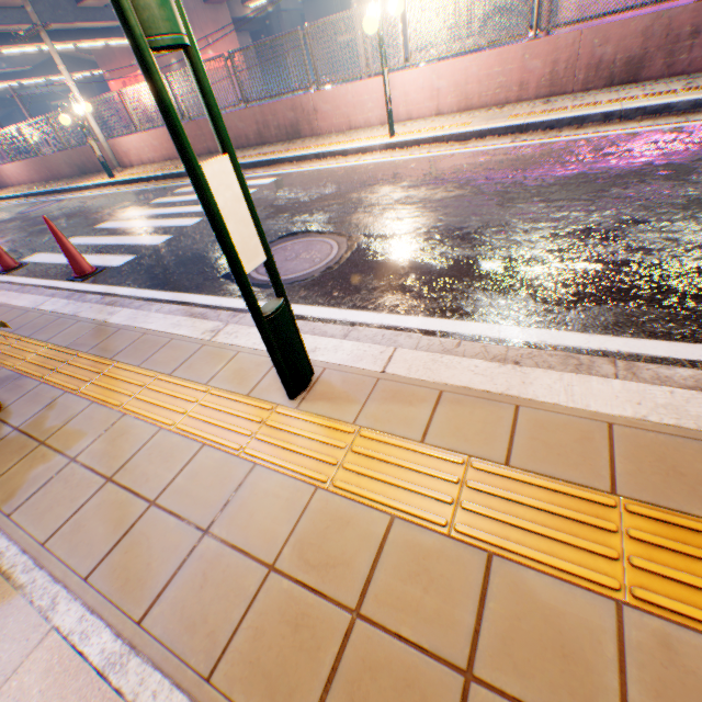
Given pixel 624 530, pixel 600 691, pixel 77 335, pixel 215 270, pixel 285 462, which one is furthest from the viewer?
pixel 215 270

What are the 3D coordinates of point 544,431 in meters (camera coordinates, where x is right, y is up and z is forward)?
(0.81, -0.34, 1.46)

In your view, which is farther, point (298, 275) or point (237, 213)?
point (298, 275)

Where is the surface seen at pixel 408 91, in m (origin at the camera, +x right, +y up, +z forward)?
(1.34, 6.04, 8.17)

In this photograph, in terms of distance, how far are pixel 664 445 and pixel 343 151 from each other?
26.6 feet

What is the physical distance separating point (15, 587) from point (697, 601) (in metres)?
2.34

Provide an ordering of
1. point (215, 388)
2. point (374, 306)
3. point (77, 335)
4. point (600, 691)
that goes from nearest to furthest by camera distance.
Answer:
point (600, 691)
point (215, 388)
point (374, 306)
point (77, 335)

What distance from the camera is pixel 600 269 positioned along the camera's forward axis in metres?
2.64

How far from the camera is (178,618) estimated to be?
1196 millimetres

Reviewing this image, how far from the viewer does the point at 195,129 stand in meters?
11.4

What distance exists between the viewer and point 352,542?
50.1 inches

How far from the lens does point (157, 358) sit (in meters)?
2.52

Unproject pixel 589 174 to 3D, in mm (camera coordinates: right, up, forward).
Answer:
(2830, 2089, 4164)

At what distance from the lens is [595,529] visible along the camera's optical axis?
115 centimetres

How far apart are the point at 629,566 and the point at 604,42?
9.04 m

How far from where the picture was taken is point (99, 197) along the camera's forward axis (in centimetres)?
1093

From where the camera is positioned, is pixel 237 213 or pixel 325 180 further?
pixel 325 180

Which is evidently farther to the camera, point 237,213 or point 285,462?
point 285,462

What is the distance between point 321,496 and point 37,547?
1.26 m

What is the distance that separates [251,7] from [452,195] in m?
44.1

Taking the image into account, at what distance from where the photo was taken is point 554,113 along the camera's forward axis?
6.17 meters

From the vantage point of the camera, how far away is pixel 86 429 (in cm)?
207

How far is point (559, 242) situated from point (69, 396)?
3989mm
